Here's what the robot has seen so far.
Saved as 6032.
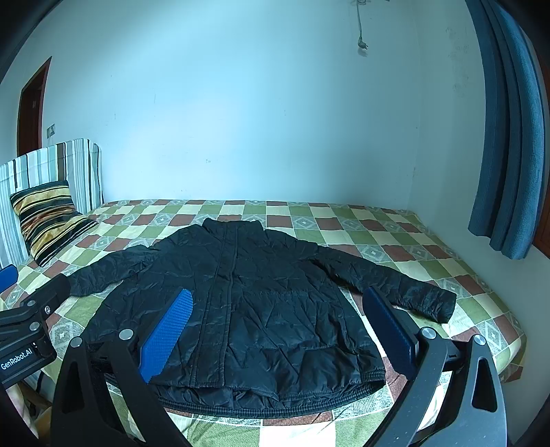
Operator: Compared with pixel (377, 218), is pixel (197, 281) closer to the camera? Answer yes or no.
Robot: yes
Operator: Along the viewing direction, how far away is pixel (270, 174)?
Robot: roughly 99.5 centimeters
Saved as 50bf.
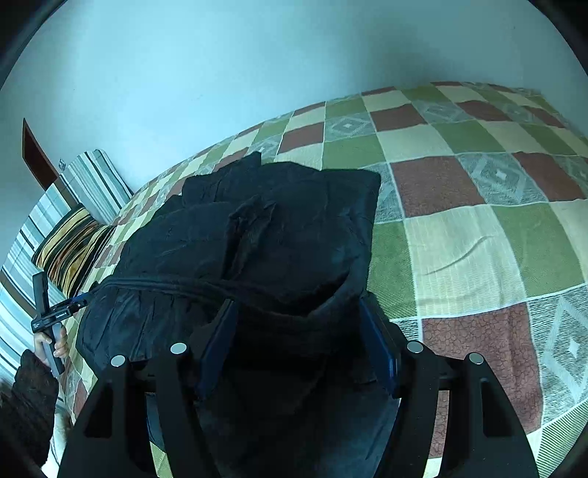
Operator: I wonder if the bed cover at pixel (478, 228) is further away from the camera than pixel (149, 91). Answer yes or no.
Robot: no
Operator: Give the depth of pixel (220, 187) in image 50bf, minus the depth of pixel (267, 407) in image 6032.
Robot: 16.6 centimeters
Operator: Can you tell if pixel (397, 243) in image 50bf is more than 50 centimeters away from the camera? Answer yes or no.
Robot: no
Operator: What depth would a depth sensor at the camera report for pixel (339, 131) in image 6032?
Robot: roughly 90.7 centimeters
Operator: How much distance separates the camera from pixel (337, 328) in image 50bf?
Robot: roughly 14.0 centimeters
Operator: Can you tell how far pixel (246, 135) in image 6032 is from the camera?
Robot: roughly 91.5 centimeters
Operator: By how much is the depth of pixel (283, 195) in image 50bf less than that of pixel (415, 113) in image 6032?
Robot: 58.2 centimeters
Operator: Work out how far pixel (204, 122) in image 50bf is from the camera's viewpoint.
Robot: roughly 68.0 centimeters
